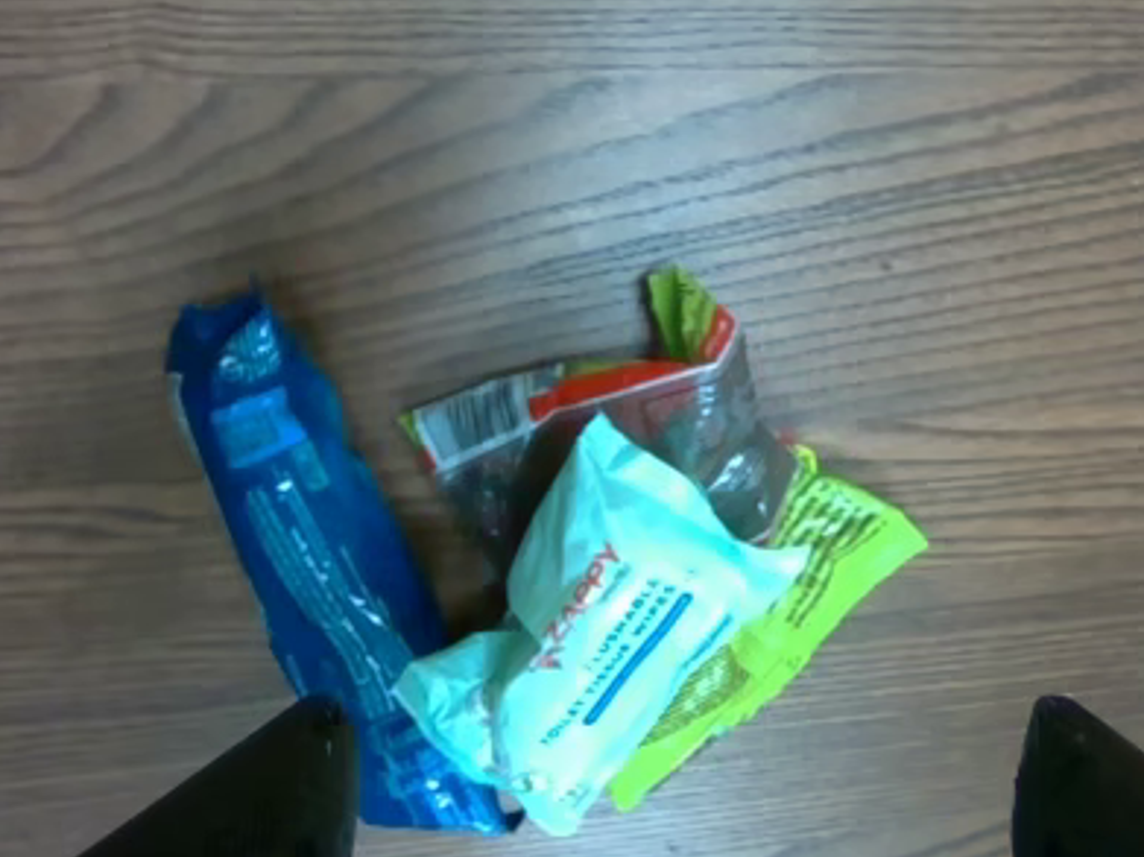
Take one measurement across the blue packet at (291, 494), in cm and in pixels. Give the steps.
Physical size ≈ 17.4 cm
Opposite edges: (205, 308), (447, 828)
Size in pixels = √((447 − 205)² + (828 − 308)²) = 574 px
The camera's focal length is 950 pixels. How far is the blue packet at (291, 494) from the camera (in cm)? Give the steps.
Depth = focal length × physical size / size in pixels = 950 × 17.4 / 574 = 28.8 cm
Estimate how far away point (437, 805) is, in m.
0.295
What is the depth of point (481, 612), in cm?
32.9
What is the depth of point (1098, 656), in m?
0.377
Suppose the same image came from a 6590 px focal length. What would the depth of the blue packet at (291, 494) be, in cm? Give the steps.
Depth = focal length × physical size / size in pixels = 6590 × 17.4 / 574 = 199.8 cm
